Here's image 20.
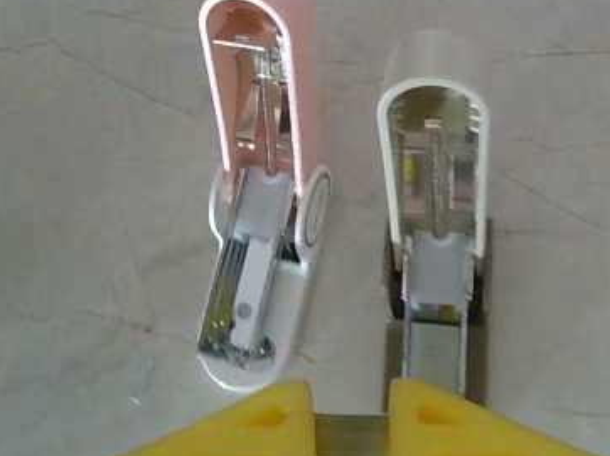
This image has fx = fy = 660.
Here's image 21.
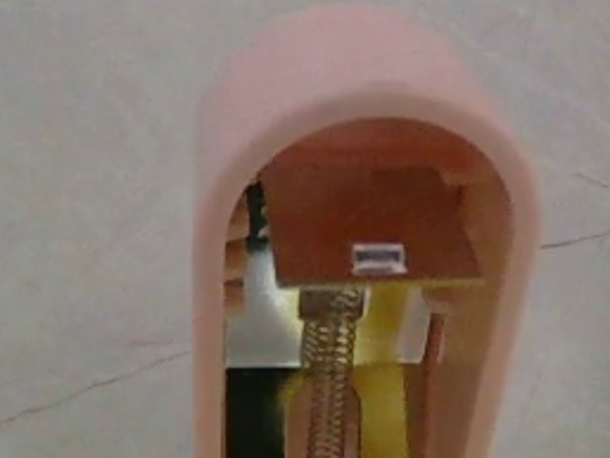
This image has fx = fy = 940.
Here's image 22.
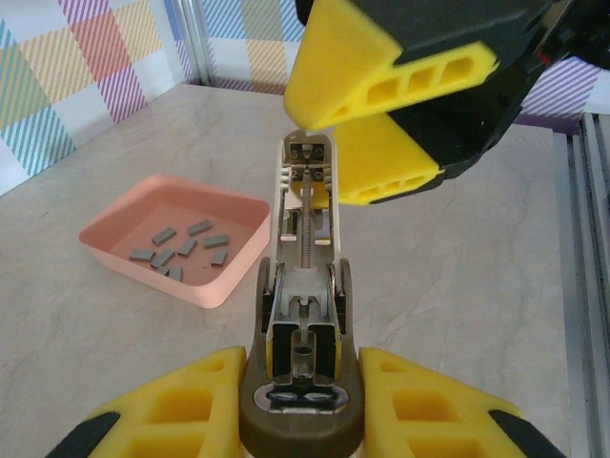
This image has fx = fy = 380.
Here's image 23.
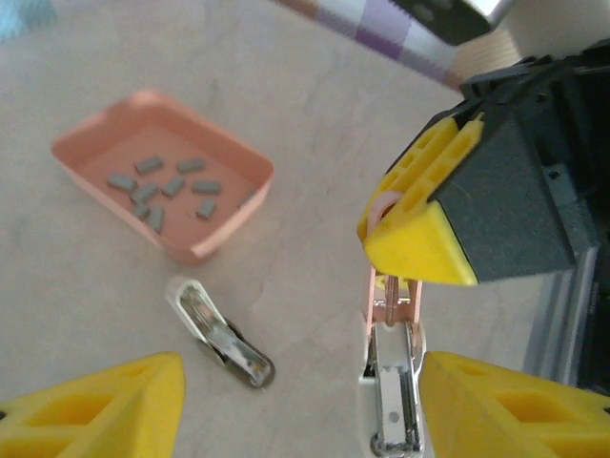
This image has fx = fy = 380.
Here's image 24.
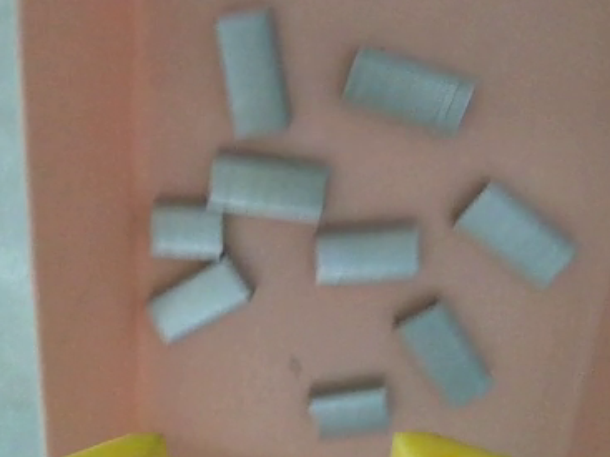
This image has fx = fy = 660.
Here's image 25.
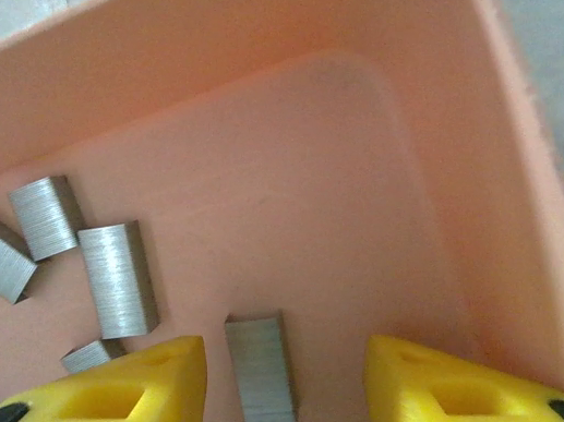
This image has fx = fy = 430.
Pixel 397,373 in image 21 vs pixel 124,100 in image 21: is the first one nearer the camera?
Yes
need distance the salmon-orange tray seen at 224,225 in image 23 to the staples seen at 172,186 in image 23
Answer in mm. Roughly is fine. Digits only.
94
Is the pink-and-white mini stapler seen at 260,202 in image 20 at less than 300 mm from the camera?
Yes
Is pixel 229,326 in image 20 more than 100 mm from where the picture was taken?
Yes
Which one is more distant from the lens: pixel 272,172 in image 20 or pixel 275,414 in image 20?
pixel 272,172 in image 20
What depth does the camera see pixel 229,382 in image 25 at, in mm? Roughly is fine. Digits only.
105
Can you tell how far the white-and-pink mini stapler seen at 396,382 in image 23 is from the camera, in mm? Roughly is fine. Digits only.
157
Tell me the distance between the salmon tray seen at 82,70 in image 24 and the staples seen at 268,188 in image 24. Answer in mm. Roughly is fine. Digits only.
52
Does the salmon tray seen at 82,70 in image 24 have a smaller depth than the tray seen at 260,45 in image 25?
No
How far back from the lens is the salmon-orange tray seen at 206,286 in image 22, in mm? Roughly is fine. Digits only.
330
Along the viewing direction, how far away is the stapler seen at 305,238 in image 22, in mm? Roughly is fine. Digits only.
117
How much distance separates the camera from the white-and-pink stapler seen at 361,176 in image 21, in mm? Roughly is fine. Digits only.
61
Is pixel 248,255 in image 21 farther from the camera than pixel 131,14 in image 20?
No
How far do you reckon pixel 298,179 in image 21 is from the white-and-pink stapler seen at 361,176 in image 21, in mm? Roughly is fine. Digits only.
4
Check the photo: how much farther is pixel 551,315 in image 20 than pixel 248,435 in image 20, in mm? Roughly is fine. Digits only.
101
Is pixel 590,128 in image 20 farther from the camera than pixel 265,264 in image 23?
No
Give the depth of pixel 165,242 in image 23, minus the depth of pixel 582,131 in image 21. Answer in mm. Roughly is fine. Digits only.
151
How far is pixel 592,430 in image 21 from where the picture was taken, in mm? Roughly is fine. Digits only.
153
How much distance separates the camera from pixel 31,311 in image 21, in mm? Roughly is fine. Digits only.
136
